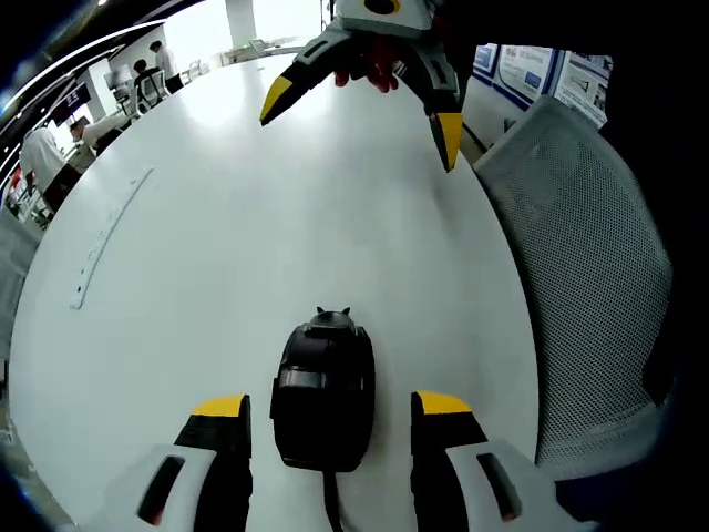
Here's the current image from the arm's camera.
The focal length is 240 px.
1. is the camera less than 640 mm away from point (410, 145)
yep
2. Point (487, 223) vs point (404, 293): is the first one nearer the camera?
nope
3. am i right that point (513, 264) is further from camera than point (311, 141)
nope
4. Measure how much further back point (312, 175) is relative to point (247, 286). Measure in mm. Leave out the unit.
68
